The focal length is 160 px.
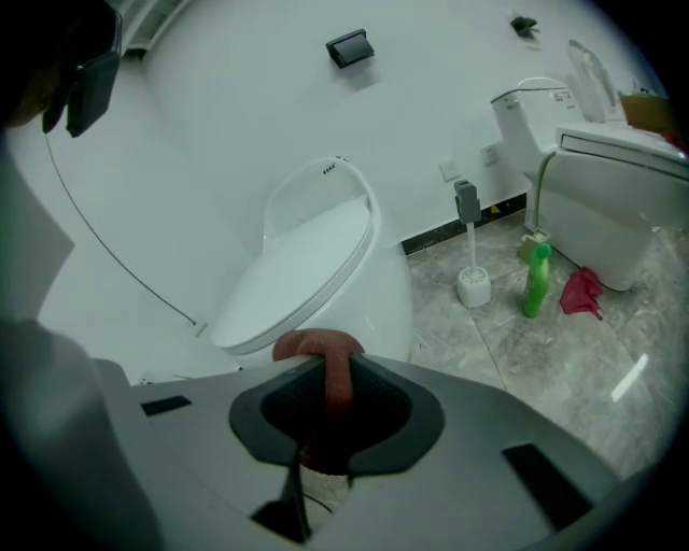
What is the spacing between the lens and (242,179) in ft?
2.480

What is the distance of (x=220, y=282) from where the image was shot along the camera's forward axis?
775 mm

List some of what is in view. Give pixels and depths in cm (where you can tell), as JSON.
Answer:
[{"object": "reddish-brown cloth", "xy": [339, 379], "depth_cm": 9.4}, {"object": "wall", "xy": [214, 129]}, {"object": "brush", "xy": [472, 283], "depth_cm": 43.6}, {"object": "toilet", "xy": [322, 258], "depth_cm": 21.5}]

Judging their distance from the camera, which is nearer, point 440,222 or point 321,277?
point 321,277

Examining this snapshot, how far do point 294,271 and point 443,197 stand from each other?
84.2cm

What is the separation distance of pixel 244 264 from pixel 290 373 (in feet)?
3.621

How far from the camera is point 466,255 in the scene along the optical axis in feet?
2.147

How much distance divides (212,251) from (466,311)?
123.9cm

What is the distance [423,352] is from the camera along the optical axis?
1.460 feet

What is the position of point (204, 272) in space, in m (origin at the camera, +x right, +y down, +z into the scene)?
(-0.739, -0.005, 0.701)

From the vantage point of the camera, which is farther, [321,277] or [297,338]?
[321,277]

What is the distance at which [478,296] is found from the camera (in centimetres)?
43.5

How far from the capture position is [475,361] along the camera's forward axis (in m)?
0.341

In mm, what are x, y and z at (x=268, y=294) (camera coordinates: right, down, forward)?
(-105, 29, 212)

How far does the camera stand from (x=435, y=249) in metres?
0.812

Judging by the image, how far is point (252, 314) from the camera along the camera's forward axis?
0.193 meters

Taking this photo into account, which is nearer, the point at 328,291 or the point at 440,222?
the point at 328,291

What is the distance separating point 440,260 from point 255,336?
81.0 centimetres
